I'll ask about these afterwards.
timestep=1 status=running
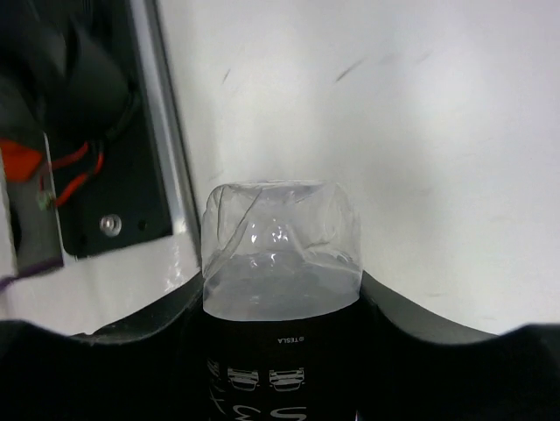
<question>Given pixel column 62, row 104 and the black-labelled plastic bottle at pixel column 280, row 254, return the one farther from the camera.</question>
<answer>Pixel column 62, row 104.</answer>
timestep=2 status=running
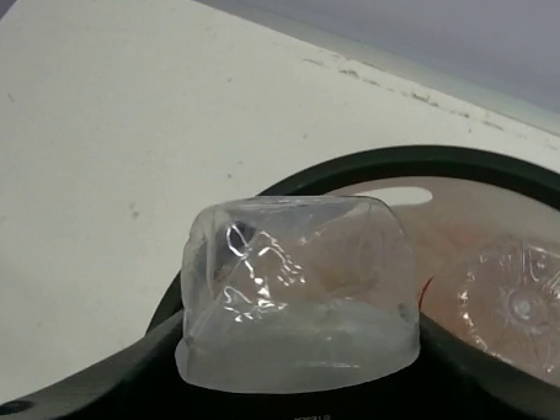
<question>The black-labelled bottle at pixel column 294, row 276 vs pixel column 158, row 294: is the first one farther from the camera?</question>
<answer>Nope.</answer>
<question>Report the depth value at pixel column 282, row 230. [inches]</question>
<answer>Roughly 5.0 inches.</answer>
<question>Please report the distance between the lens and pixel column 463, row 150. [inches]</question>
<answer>Roughly 6.9 inches.</answer>
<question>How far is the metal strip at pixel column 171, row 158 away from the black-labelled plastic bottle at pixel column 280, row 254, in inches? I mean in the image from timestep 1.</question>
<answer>Roughly 5.3 inches.</answer>
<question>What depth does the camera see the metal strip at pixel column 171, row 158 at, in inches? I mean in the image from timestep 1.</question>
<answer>Roughly 8.2 inches.</answer>
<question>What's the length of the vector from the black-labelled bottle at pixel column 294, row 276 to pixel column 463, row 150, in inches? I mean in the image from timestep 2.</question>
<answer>Roughly 3.6 inches.</answer>
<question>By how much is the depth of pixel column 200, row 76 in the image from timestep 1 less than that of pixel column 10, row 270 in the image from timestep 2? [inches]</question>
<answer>10.0 inches.</answer>
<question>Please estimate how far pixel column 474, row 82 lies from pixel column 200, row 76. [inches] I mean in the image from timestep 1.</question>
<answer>Roughly 6.7 inches.</answer>
